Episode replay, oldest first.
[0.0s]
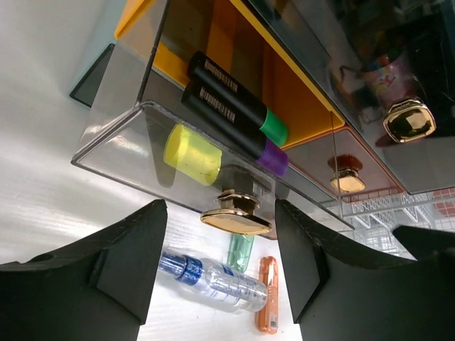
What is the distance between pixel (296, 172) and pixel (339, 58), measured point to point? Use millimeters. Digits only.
152
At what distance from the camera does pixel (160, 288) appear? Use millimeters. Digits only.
233
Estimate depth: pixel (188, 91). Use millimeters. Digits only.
186
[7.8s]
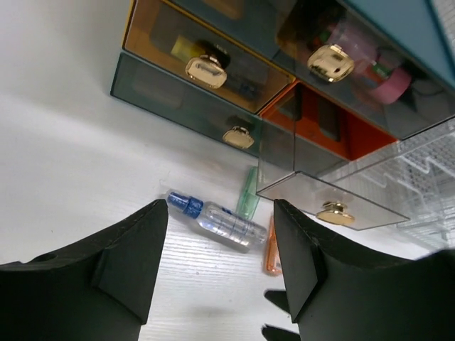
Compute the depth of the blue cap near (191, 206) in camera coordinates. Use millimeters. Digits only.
312
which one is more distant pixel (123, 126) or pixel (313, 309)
pixel (123, 126)
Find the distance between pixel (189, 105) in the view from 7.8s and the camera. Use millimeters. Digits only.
330
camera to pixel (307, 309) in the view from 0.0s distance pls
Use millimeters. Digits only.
86
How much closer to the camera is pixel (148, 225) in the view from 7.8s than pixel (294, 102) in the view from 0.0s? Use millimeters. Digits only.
145
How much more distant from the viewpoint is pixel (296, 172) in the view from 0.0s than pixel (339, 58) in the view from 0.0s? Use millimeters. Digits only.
137
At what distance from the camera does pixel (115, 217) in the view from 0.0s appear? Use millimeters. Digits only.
222
